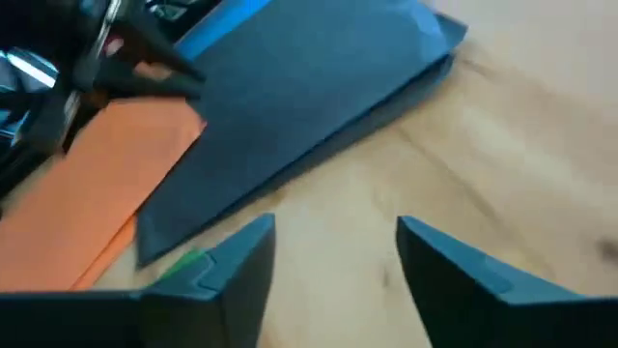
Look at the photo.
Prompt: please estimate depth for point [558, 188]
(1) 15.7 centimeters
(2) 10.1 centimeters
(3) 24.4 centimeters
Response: 1

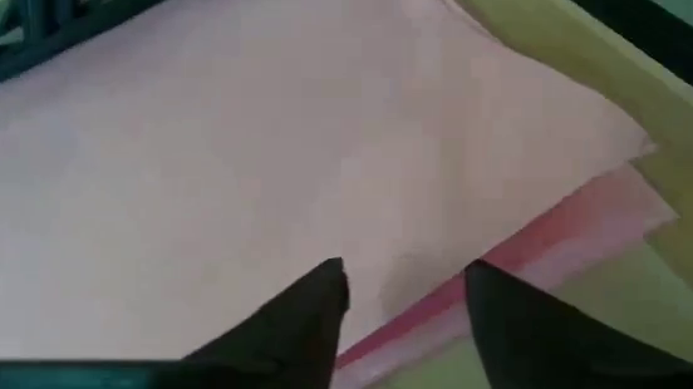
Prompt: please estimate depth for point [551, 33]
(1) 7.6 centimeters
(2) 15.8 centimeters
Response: 2

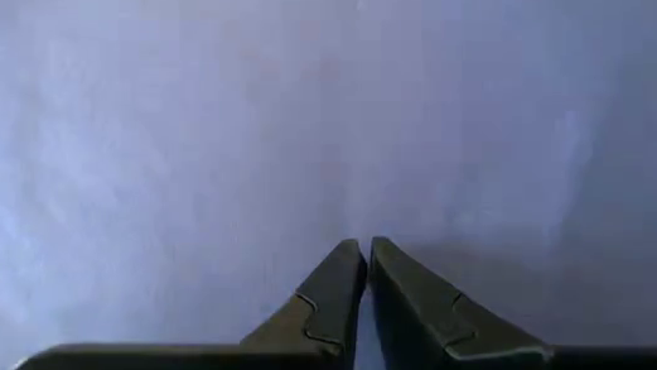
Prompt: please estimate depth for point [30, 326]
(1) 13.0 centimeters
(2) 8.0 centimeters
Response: 1

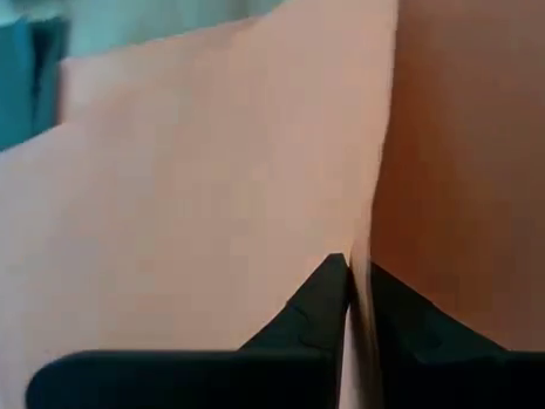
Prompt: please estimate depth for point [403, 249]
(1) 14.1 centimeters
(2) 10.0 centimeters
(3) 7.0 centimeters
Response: 1

